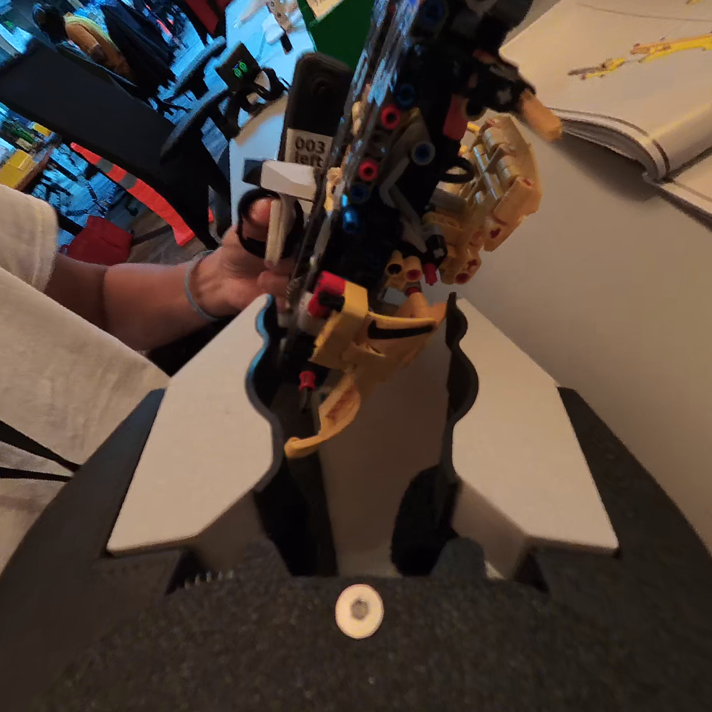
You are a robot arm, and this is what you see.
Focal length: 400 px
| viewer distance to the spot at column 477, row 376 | 4in. |
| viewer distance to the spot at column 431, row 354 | 11in. |
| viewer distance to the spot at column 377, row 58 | 5in. |
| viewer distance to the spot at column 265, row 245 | 11in. |
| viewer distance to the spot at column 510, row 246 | 11in. |
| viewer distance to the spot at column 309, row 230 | 7in. |
